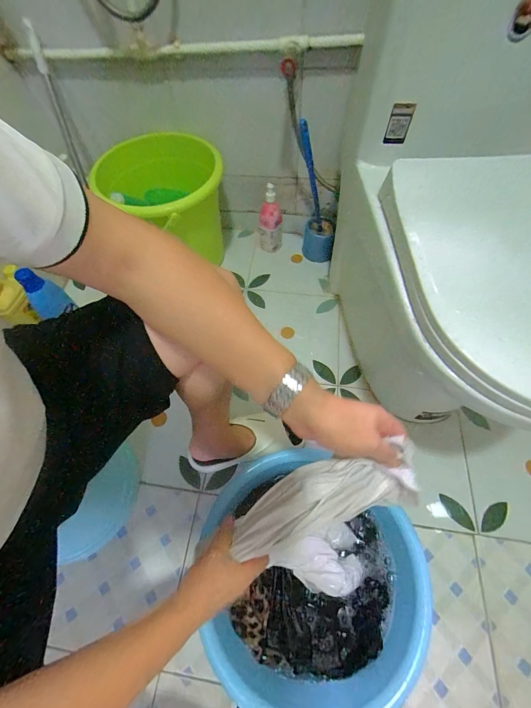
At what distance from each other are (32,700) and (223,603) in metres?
0.191

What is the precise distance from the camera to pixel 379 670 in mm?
462

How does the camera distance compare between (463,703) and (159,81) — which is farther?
(159,81)

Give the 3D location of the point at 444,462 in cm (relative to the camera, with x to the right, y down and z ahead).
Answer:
(40.9, 24.7, 66.8)

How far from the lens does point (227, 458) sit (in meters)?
0.659

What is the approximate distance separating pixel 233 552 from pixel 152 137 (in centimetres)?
102.9

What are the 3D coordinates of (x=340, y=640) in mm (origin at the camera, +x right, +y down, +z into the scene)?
(127, 485, 496)

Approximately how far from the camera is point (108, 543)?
0.628 meters

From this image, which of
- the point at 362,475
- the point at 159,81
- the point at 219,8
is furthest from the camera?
the point at 159,81

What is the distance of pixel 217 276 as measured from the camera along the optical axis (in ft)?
0.950

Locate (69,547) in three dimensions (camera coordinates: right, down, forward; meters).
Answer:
(-0.414, 0.409, 0.620)

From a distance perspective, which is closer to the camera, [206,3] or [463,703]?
[463,703]

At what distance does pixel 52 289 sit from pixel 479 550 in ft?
3.712

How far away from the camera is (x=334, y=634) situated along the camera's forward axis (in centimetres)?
50.0

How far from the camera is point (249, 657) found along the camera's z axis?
0.475 m

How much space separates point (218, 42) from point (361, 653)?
1.229 metres

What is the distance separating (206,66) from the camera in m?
0.695

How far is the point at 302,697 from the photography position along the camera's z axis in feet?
1.430

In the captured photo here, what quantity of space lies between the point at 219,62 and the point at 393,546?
1097mm

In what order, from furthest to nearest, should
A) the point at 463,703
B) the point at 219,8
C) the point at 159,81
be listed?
the point at 159,81, the point at 219,8, the point at 463,703

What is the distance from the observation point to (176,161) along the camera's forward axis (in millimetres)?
860

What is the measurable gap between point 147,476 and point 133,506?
65 mm

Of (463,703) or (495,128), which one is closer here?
(463,703)
